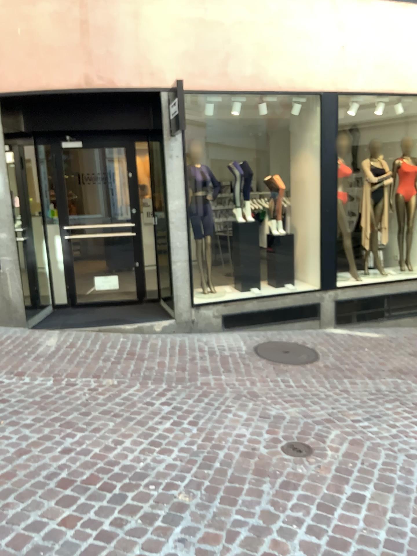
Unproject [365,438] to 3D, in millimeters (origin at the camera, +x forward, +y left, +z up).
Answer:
(3117, -1036, -1081)

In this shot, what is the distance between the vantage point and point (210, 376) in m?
4.30

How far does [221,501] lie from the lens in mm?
2332

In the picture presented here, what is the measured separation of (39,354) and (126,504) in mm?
2647

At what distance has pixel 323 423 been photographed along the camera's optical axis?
3.34 meters

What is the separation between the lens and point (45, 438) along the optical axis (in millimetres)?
2914

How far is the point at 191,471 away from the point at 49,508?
759 mm

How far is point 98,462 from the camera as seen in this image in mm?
2656

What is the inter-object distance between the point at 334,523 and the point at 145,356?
2898mm

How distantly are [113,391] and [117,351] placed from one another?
110cm

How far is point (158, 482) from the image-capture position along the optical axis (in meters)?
2.48

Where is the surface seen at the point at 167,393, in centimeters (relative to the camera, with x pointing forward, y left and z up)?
(381, 34, -95)

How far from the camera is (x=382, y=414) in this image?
354 cm

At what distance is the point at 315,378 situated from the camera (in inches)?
173

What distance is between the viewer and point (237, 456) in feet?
9.22

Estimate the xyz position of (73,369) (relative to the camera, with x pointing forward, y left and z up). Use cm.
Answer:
(423, 123, -84)
